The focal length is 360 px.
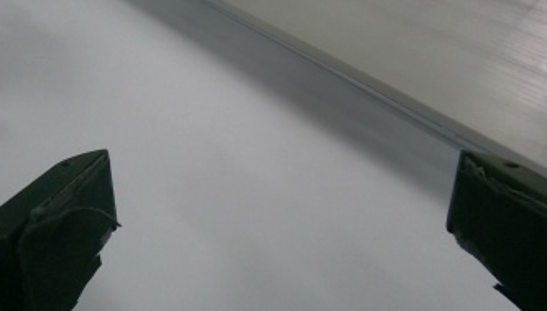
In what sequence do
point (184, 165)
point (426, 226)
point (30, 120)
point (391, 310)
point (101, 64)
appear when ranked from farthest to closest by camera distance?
1. point (101, 64)
2. point (30, 120)
3. point (184, 165)
4. point (426, 226)
5. point (391, 310)

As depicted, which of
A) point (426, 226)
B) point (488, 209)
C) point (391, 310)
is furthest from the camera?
point (426, 226)

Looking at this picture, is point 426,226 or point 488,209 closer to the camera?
point 488,209

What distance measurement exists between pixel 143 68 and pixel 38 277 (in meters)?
0.227

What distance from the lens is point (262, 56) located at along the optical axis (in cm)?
26.5

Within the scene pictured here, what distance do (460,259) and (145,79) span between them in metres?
0.227

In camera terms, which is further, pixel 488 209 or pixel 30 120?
pixel 30 120

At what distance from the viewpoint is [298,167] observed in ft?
0.704

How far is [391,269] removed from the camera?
18.3 cm

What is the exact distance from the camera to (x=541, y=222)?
0.069m

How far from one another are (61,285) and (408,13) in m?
0.274

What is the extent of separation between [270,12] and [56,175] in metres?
0.231

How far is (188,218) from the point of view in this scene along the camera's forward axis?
7.81 inches

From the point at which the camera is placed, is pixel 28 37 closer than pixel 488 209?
No

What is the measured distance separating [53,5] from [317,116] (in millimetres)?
265

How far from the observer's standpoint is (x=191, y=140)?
0.743ft

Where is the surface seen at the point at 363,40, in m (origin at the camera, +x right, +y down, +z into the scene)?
(0.062, -0.080, 0.250)

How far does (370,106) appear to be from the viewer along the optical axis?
0.780ft

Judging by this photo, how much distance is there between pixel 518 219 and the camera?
73mm

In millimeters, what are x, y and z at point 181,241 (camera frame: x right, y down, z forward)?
(-50, 46, 192)

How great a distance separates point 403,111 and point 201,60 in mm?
148

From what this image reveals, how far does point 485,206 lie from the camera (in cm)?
8.0

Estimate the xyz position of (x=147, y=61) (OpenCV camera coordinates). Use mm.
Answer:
(-97, -72, 266)
